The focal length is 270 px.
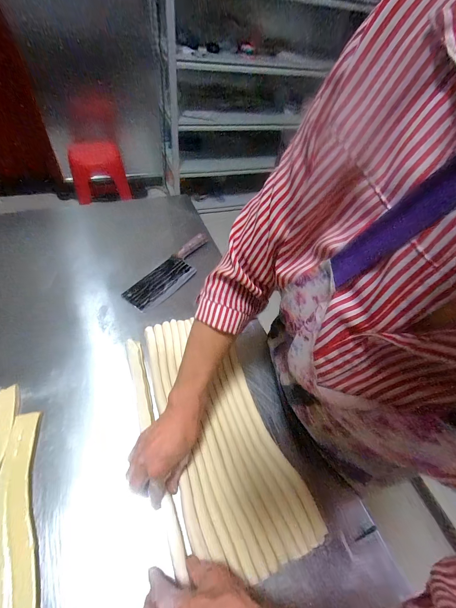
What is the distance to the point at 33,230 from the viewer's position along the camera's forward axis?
70.1cm

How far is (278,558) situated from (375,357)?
1.034 ft

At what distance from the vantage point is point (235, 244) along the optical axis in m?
0.33

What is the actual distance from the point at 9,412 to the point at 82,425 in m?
0.11

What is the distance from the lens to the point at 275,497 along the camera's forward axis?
400 mm

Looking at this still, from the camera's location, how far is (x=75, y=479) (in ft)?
1.32

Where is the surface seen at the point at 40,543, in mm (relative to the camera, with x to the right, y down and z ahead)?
(-247, 317, 352)

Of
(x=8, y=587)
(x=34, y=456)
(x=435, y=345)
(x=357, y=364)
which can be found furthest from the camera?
(x=34, y=456)

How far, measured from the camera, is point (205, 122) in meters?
0.21

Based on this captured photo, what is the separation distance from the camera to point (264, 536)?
0.36 meters

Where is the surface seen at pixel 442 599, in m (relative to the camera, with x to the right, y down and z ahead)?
(0.183, 0.251, 0.226)

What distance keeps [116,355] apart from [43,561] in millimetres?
296

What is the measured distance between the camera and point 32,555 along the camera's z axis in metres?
0.34

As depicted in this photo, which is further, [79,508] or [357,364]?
[79,508]

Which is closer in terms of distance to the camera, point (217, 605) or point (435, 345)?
point (435, 345)

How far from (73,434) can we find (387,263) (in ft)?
1.67

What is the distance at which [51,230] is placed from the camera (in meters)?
0.72

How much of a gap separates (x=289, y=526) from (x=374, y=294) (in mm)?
360

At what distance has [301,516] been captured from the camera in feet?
1.25

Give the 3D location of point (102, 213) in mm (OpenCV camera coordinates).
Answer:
(-366, -264, 773)

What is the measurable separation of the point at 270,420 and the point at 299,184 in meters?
0.39

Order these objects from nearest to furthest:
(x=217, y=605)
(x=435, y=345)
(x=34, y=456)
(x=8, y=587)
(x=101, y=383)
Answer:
(x=435, y=345), (x=217, y=605), (x=8, y=587), (x=34, y=456), (x=101, y=383)

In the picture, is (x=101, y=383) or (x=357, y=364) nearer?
(x=357, y=364)
